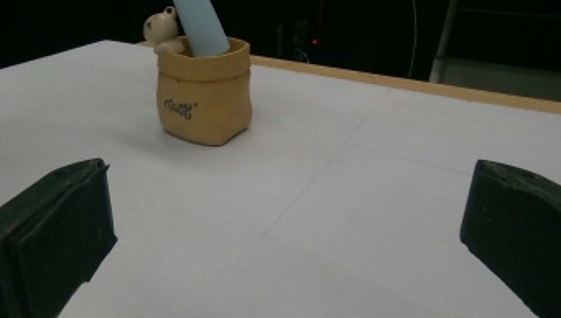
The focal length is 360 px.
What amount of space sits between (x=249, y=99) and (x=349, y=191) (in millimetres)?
124

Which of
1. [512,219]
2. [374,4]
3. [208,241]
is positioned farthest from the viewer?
[374,4]

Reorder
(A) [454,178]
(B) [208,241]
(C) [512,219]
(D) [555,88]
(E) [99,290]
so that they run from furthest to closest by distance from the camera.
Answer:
(D) [555,88], (A) [454,178], (B) [208,241], (E) [99,290], (C) [512,219]

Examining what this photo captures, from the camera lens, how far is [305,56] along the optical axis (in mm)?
2012

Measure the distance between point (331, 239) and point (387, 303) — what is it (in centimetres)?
4.8

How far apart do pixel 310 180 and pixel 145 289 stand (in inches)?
5.23

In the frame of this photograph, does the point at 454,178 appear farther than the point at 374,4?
No

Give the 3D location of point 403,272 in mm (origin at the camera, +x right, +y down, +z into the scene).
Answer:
(64, 59, 190)

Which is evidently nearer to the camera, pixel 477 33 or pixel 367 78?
pixel 367 78

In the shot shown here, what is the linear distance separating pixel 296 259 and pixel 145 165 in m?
0.149

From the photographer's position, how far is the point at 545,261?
0.071m

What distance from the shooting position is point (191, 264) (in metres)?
0.192

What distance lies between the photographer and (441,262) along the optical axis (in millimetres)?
196

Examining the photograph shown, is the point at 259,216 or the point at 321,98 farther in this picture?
the point at 321,98

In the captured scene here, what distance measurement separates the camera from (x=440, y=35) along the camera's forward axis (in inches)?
60.53

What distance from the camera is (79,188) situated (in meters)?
0.070

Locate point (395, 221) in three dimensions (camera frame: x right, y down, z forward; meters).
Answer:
(0.070, 0.038, 0.224)

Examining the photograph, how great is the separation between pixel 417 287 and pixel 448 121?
21.1cm

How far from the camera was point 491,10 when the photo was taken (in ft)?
4.723

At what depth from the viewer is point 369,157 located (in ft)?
0.950

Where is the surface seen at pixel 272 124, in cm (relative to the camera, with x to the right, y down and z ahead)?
(-0.8, -3.3, 34.1)

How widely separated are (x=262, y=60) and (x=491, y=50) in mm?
1316

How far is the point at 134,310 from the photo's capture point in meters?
0.167
